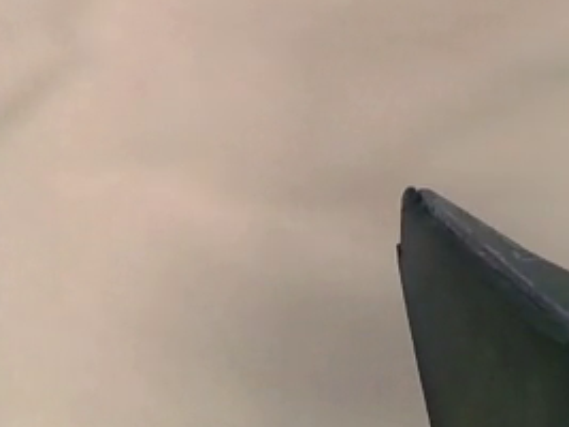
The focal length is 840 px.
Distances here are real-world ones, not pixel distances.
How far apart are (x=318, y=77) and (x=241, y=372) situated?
0.11 m

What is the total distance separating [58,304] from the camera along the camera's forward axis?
29.8 centimetres

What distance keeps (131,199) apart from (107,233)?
1.5cm

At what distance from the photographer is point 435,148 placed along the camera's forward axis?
0.30 metres

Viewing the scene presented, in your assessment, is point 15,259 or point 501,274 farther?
point 15,259

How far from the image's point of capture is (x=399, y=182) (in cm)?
30.0

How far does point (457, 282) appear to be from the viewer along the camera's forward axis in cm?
11.9

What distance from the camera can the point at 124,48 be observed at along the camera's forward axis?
29.7cm

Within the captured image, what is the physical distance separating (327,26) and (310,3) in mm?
11

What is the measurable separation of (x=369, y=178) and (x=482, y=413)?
19.3 centimetres

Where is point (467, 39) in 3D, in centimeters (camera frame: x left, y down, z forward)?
(-6.5, -6.3, 30.0)

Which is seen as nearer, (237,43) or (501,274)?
(501,274)

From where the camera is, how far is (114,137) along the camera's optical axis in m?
0.30

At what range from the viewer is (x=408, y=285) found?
14.8cm

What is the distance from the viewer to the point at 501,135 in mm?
301

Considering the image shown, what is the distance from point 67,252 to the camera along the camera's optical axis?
29.8 centimetres

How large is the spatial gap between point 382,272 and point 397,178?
33 mm

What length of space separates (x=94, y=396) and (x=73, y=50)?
0.12m

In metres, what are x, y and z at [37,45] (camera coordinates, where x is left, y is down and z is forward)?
(0.090, -0.061, 0.294)

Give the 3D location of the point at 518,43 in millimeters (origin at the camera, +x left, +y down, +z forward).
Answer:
(-84, -61, 301)
